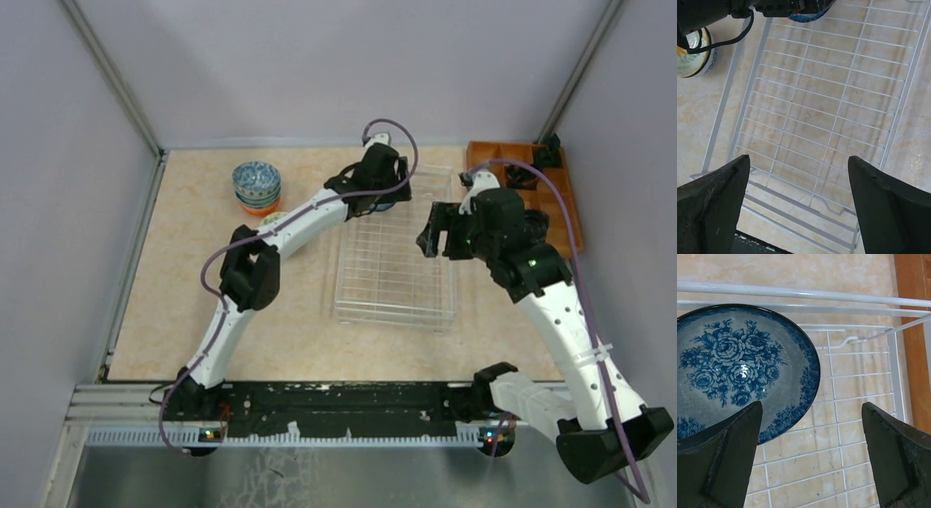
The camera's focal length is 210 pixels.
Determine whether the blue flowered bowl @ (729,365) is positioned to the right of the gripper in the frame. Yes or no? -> no
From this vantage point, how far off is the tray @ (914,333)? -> 308 millimetres
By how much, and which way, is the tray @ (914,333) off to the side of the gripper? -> right: 153 millimetres
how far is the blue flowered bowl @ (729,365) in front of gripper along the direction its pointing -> 44 millimetres
